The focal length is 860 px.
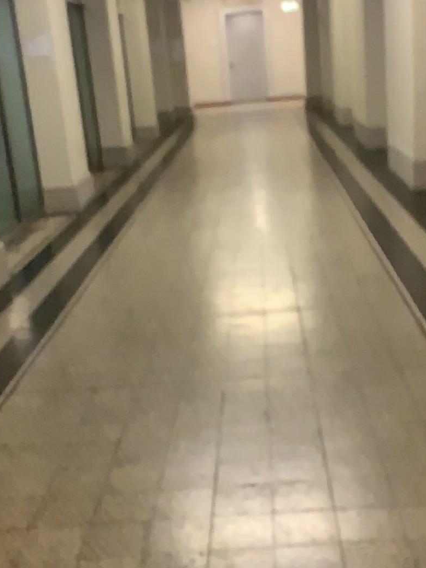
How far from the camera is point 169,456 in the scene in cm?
324

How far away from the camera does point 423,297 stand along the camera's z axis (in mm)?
4790

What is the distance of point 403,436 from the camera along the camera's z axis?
321 centimetres

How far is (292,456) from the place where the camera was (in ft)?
10.3

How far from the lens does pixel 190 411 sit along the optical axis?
143 inches

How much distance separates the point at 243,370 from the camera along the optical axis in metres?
4.01

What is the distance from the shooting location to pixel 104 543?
270cm

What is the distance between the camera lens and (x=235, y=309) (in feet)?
16.0
